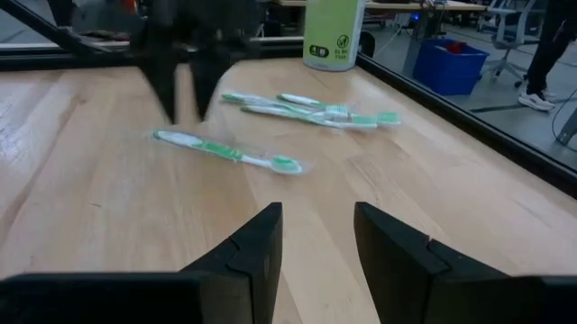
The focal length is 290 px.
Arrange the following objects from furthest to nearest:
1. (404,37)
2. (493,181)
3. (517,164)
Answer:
(404,37)
(517,164)
(493,181)

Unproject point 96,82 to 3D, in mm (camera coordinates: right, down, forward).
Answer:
(-307, -128, 457)

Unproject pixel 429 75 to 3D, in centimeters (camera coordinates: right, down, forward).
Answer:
(127.2, -80.0, 263.0)

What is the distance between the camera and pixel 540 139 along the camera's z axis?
2081 millimetres

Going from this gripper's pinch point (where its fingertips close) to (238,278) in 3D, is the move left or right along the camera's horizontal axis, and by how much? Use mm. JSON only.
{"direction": "left", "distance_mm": 20}

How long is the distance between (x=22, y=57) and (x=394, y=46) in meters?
3.997

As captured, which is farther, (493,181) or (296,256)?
(493,181)

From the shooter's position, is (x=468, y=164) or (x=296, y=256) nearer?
(x=296, y=256)

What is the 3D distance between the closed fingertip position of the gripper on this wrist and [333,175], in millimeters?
190

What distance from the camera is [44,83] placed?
0.446 meters

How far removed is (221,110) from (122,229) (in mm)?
220

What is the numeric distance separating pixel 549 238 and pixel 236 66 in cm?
51.1

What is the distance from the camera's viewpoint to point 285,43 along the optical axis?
63.3 centimetres

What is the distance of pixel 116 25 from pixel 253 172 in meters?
0.166

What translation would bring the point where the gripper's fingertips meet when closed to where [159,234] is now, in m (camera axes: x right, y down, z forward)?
(-0.112, 0.037, 0.115)

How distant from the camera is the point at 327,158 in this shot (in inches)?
12.64

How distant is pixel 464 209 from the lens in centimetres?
26.7

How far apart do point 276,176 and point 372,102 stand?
0.241 meters

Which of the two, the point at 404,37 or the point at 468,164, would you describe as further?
the point at 404,37

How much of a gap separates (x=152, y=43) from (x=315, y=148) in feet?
0.628

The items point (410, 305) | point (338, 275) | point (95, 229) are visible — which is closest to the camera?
point (410, 305)

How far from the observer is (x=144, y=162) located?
29.7cm

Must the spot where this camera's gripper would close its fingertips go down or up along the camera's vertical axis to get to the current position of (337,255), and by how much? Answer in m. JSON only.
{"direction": "down", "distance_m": 0.051}

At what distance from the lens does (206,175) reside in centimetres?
28.5

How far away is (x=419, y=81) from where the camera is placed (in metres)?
2.748

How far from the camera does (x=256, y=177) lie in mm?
287

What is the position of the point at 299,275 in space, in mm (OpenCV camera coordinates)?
(7, 79, 202)
